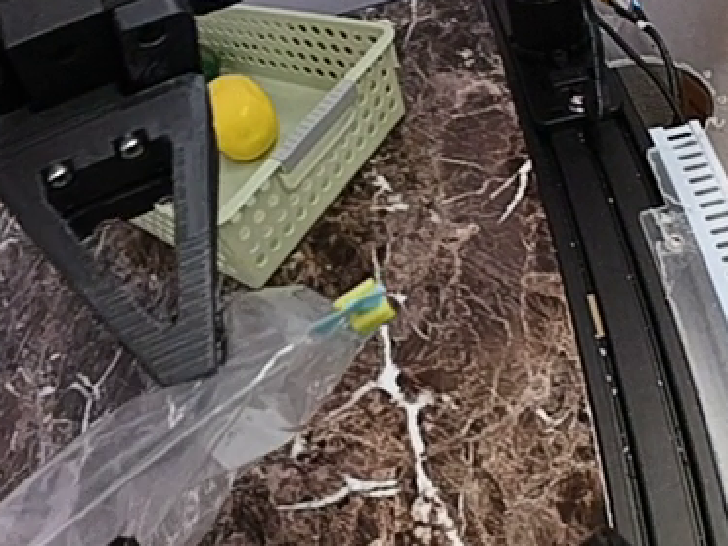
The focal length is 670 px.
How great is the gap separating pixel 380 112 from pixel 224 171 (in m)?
0.144

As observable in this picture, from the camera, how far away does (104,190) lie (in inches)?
6.84

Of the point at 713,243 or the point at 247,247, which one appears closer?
the point at 713,243

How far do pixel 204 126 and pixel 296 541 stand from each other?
0.856 ft

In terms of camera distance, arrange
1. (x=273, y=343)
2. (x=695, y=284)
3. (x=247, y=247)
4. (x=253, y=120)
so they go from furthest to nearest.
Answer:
(x=253, y=120)
(x=247, y=247)
(x=695, y=284)
(x=273, y=343)

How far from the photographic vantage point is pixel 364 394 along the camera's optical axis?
1.297 feet

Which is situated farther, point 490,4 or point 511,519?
point 490,4

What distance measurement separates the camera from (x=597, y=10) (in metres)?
0.522

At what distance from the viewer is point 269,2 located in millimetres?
718

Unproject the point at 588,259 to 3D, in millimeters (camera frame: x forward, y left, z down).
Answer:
(402, -139, -7)

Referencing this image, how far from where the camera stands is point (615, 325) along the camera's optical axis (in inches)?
14.56

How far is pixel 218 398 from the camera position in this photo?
16.8cm

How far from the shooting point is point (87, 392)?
0.458 meters

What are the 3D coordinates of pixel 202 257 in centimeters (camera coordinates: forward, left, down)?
(16.9, 4.1, -0.4)

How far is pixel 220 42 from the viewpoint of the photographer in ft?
2.008

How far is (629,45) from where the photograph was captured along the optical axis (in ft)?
1.597

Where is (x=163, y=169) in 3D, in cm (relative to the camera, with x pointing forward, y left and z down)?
(17.8, 5.5, -2.8)

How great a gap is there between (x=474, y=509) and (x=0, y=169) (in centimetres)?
27.9

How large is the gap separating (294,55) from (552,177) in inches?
9.91

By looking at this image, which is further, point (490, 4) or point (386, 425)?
point (490, 4)

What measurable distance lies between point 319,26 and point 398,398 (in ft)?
0.982

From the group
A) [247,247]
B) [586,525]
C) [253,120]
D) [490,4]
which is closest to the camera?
[586,525]

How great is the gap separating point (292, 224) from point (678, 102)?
0.974 ft
